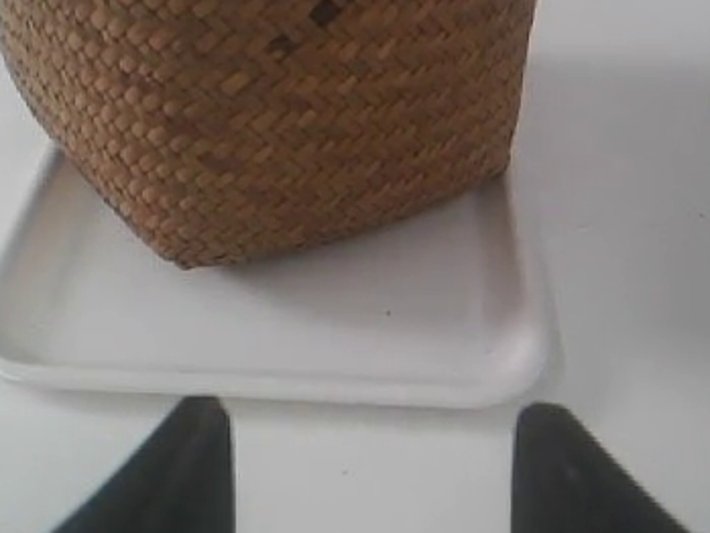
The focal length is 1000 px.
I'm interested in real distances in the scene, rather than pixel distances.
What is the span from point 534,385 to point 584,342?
3.1cm

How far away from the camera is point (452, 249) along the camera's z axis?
404 mm

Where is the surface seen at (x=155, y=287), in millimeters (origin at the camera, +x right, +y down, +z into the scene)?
(-75, 8, 380)

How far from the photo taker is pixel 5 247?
1.267 ft

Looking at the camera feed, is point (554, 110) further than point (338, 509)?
Yes

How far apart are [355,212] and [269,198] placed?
41 millimetres

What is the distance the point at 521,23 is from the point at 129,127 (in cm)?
15.2

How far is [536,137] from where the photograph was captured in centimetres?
47.0

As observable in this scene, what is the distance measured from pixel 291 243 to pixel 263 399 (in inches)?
2.47

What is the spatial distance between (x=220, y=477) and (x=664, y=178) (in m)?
0.384

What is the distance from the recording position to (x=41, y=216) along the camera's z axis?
410mm

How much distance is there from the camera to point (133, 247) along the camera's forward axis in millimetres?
397

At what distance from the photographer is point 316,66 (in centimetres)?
31.4

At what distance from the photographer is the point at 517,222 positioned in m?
0.410

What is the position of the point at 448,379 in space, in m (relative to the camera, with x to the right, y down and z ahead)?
(0.032, 0.039, 0.349)

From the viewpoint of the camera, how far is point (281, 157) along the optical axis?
0.335 metres

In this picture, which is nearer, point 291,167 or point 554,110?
point 291,167

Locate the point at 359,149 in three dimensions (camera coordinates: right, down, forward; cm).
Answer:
(0.1, -4.1, 34.7)

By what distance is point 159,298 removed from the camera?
375 millimetres

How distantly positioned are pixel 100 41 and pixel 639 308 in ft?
0.713
